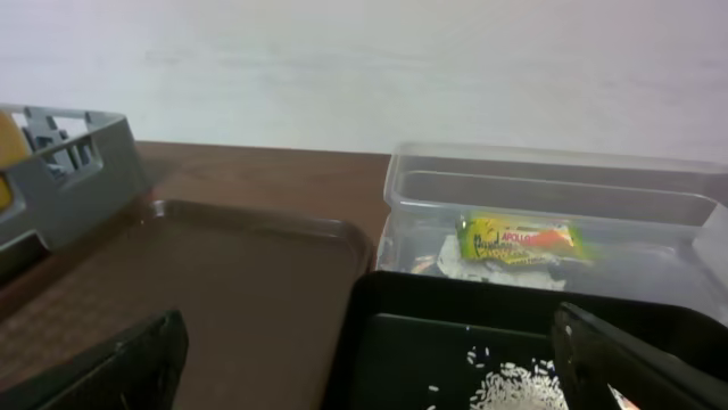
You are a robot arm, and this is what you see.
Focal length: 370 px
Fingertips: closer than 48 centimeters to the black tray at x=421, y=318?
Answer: Yes
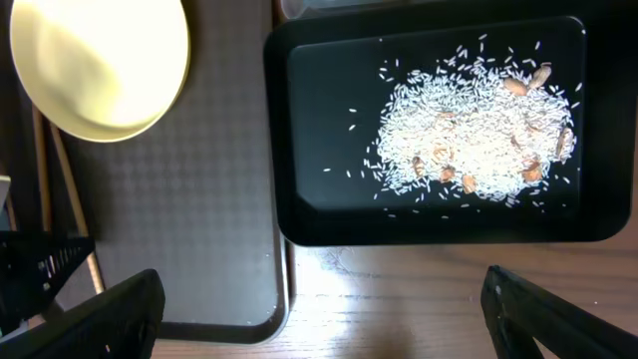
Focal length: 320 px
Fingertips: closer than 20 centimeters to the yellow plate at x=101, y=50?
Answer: No
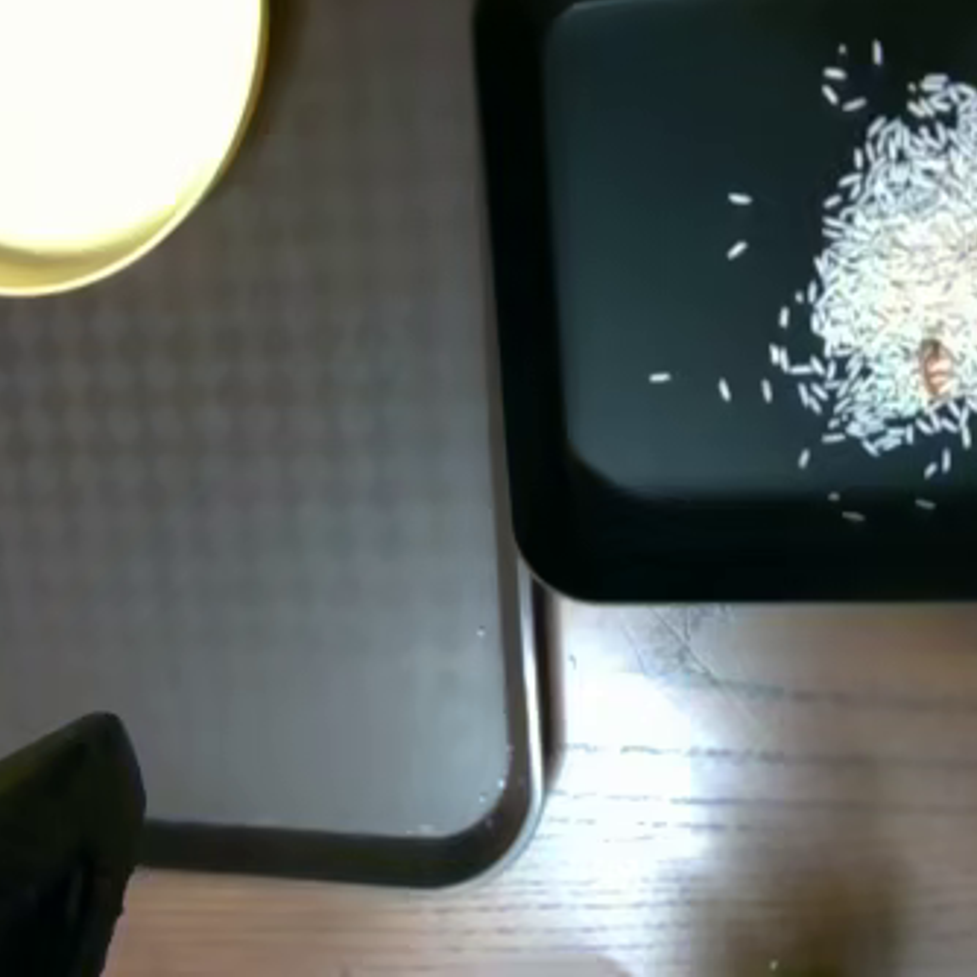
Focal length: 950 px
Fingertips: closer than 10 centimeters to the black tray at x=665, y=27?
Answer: No
